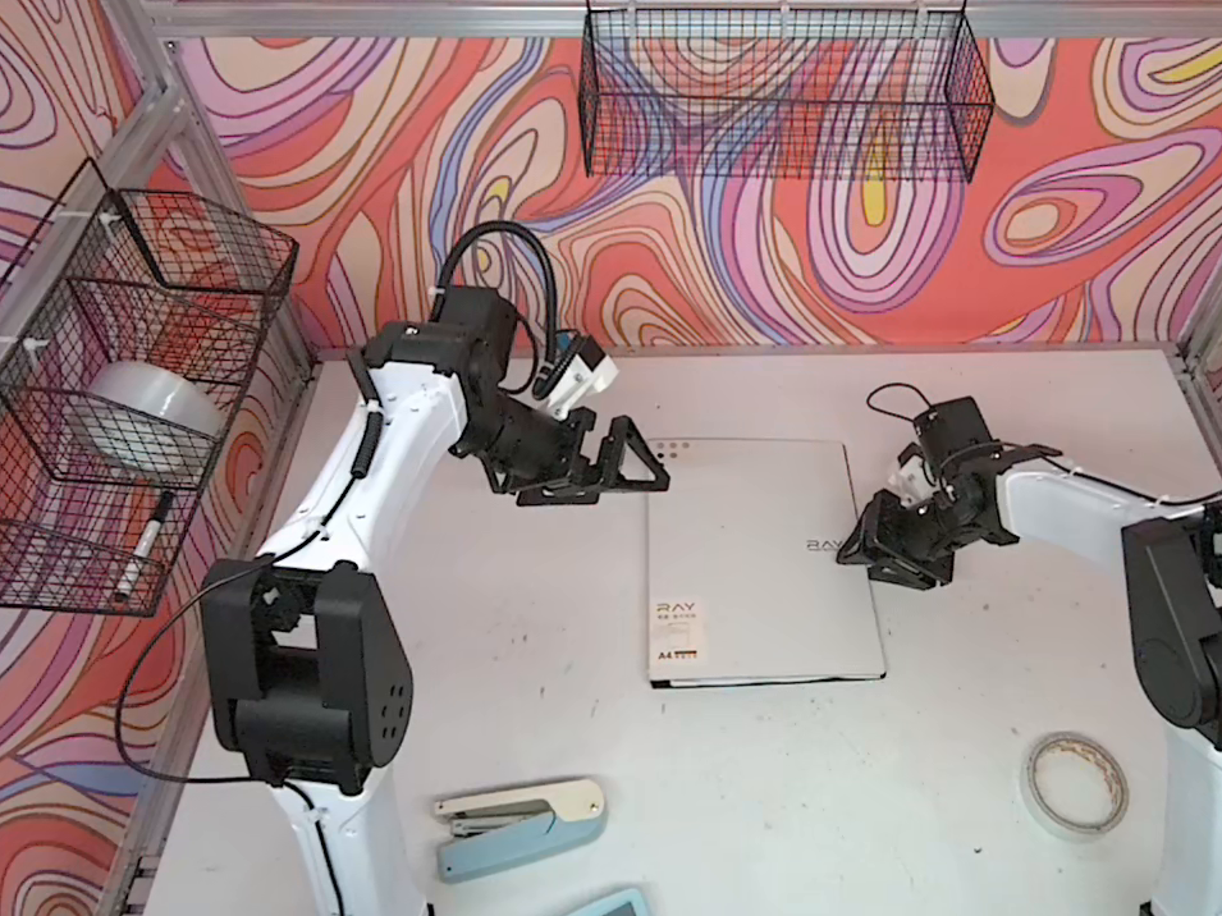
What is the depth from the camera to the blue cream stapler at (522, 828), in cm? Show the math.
Edge pixels: (440, 840), (604, 816)
Physical span ~ 14.5 cm
Span in pixels = sqrt((604 - 440)**2 + (840 - 816)**2) = 166 px
Focal length ~ 940 px
Depth = focal length * physical span / span in pixels = 940 * 14.5 / 166 = 82.1 cm
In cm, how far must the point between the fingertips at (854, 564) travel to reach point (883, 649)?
10.1
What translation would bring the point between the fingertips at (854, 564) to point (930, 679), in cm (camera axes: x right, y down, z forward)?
6.6, 10.7, -7.1
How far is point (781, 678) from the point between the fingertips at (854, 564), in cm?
15.7
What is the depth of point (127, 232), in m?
0.854
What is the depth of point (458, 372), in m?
0.647
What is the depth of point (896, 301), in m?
1.228
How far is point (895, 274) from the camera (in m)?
1.200
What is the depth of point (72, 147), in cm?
83.9
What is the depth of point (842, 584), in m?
1.012
